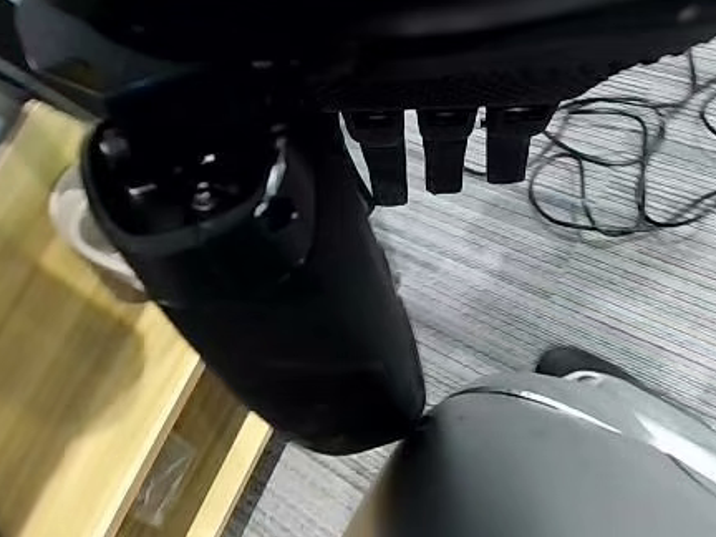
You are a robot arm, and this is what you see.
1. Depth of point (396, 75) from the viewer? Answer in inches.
2.5 inches
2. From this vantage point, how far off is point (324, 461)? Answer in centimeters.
65.5 centimeters
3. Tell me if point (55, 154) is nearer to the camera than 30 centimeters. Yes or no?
No
